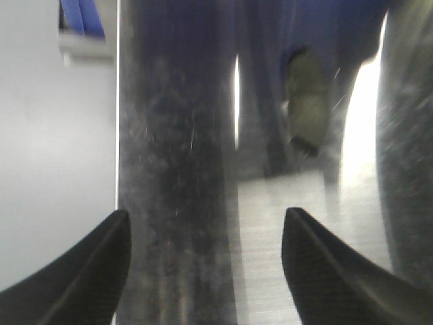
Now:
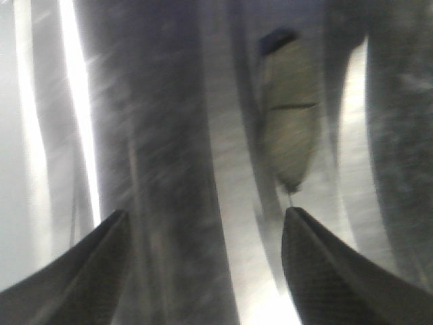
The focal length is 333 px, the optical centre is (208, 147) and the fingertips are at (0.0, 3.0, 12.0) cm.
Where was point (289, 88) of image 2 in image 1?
[304, 81]
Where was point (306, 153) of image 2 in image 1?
[321, 126]
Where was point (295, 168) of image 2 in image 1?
[311, 138]
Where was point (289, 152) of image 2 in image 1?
[306, 124]
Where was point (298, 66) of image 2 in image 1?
[311, 68]
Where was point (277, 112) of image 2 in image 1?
[295, 96]
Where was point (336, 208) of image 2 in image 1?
[346, 173]
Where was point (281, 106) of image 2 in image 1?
[299, 91]
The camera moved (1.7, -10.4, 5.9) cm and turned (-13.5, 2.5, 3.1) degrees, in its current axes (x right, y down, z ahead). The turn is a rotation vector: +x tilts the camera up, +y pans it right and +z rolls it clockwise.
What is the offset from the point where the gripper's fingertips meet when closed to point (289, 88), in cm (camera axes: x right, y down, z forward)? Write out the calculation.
In image 1: (304, 81)
Lens distortion: small
With the camera's turn undone = (304, 81) rotated by (13.5, -2.5, -3.1) degrees = (289, -10)
Shift in y = -10 - 88 = -98 px
Pixels from centre = -10 - 147 = -157 px
Depth = (focal length * move down - pixels from centre * move ahead) / shift = (333 * (-10.4) - (-157) * 5.9) / (-98) = (-3463.2 - (-926.3)) / (-98) = -2536.9 / (-98) = 25.9 cm
Right of the camera = (x - centre x) * depth / focal length = (289 - 208) * 25.9 / 333 = 6.3 cm
Down from the camera = (y - centre y) * depth / focal length = (88 - 147) * 25.9 / 333 = -4.6 cm
From the fingertips = (right, down, depth) - fingertips = (6.3, -4.6, 25.9) - (0.0, 3.0, 12.0) = (6.3, -7.6, 13.9) cm
Between the fingers? no
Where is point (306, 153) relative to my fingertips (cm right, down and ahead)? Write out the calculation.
In image 1: (321, 126)
Lens distortion: small
With the camera's turn undone = (321, 126) rotated by (13.5, -2.5, -3.1) degrees = (306, 39)
Shift in y = 39 - 153 = -114 px
Pixels from centre = 39 - 147 = -108 px
Depth = (focal length * move down - pixels from centre * move ahead) / shift = (333 * (-10.4) - (-108) * 5.9) / (-114) = (-3463.2 - (-637.2)) / (-114) = -2826 / (-114) = 24.8 cm
Right of the camera = (x - centre x) * depth / focal length = (306 - 208) * 24.8 / 333 = 7.3 cm
Down from the camera = (y - centre y) * depth / focal length = (153 - 147) * 24.8 / 333 = 0.4 cm
From the fingertips = (right, down, depth) - fingertips = (7.3, 0.4, 24.8) - (0.0, 3.0, 12.0) = (7.3, -2.6, 12.8) cm
Between the fingers? no
